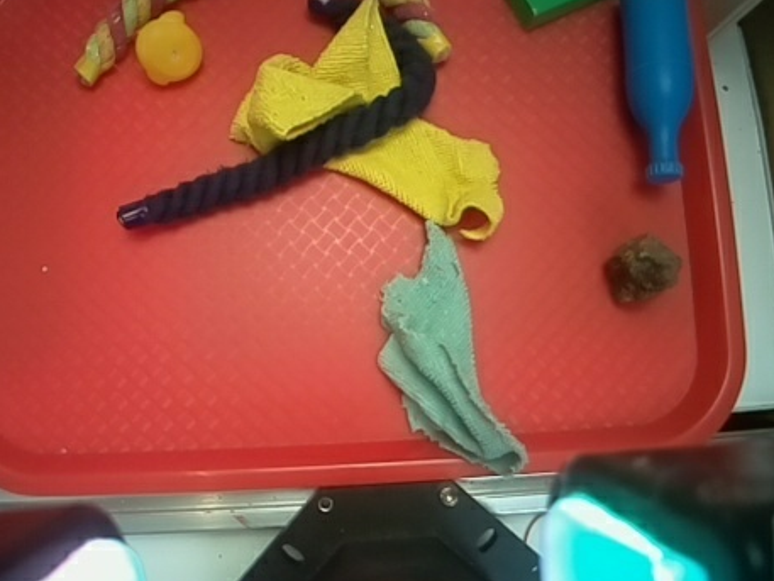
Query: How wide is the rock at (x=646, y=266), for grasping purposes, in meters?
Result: approximately 0.036 meters
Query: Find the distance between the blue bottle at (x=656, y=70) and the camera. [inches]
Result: approximately 10.6 inches
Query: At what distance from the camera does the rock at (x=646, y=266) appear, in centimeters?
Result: approximately 26.1 centimeters
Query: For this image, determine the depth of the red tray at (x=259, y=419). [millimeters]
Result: approximately 277 millimeters
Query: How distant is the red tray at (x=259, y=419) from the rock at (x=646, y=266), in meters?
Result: approximately 0.200 meters
